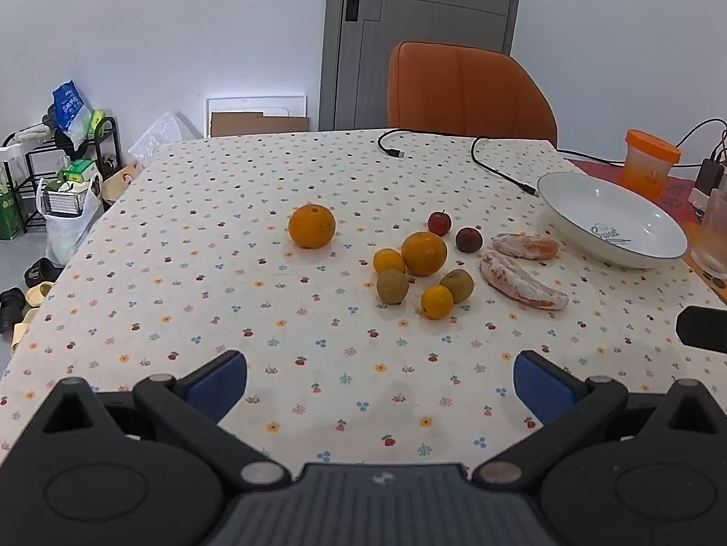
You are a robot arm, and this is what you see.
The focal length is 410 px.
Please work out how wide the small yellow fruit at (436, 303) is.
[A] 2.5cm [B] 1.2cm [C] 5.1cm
[A]
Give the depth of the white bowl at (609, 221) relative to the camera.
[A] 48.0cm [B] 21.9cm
[A]
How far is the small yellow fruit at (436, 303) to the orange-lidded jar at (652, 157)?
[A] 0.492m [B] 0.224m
[A]
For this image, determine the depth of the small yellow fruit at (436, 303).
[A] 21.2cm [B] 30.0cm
[B]
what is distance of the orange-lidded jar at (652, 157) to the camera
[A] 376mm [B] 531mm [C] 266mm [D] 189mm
[B]
